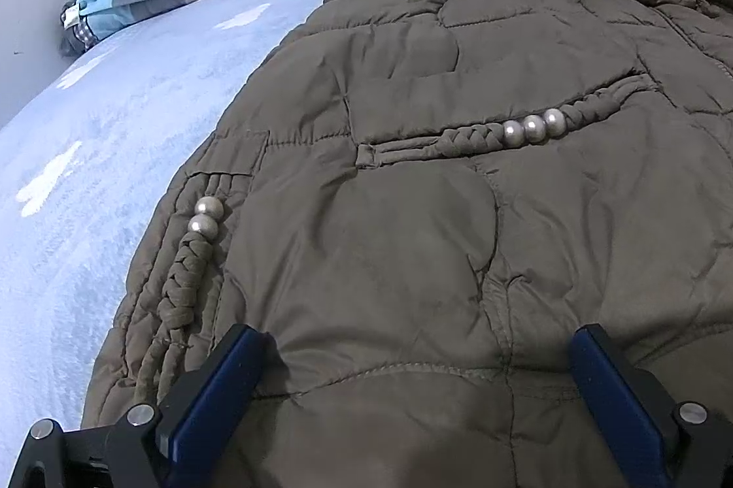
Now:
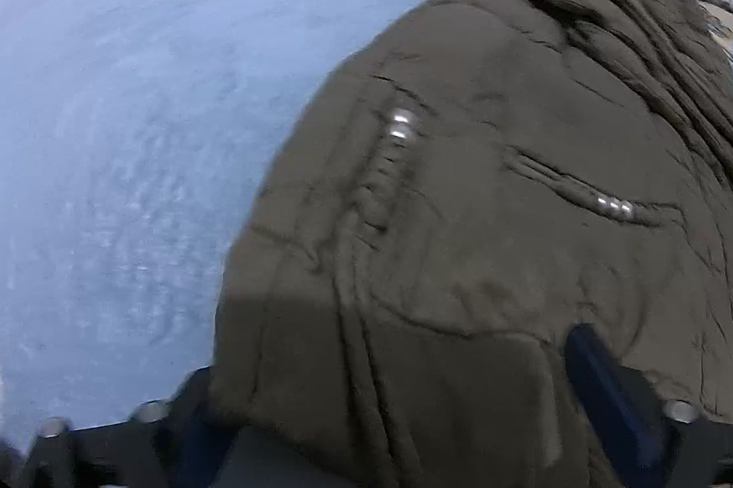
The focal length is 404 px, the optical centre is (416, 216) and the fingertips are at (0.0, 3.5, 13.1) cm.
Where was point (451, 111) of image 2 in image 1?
[270, 155]
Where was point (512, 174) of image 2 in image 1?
[365, 173]
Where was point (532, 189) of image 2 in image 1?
[394, 174]
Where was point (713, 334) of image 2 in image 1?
out of view
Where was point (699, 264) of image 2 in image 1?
[700, 122]
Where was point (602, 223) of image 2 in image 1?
[523, 156]
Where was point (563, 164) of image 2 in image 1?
[435, 122]
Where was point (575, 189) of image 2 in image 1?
[463, 139]
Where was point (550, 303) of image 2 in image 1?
[423, 314]
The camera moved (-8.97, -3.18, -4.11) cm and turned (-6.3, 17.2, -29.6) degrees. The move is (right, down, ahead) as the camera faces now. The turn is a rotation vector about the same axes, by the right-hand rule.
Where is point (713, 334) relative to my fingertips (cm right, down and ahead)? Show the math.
Match in image 1: out of view, so can't triangulate
Depth by eye: about 17.2 cm
Right of the camera: about 16.4 cm
Down from the camera: about 6.5 cm
From the fingertips = (right, down, depth) - fingertips = (16.4, 6.5, 17.2) - (0.0, 3.5, 13.1) = (16.4, 3.0, 4.1) cm
Would the fingertips close on that exact spot? no
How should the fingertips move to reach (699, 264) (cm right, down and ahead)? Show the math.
Match in image 1: (700, 122)
Lens distortion: too large to triangulate
Depth by eye: about 19.7 cm
Right of the camera: about 16.9 cm
Down from the camera: about 2.9 cm
From the fingertips = (right, down, depth) - fingertips = (16.9, 2.9, 19.7) - (0.0, 3.5, 13.1) = (16.9, -0.6, 6.6) cm
Would the fingertips close on that exact spot? no
